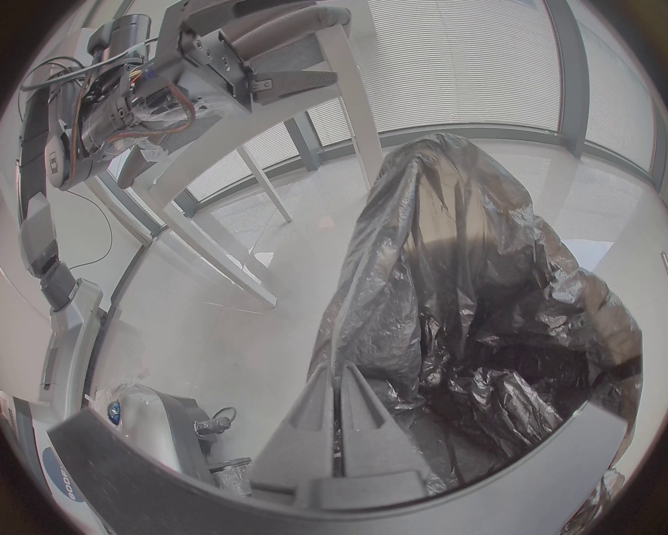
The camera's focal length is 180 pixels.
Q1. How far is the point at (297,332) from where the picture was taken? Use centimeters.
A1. 40.8 centimeters.

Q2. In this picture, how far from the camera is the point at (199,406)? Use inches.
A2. 14.2 inches.

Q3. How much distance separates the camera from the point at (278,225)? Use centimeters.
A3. 70.7 centimeters.

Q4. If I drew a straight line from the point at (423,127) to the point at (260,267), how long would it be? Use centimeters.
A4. 99.4 centimeters.

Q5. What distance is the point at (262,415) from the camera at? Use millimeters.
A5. 311 millimeters.

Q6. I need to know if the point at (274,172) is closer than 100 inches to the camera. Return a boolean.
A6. True

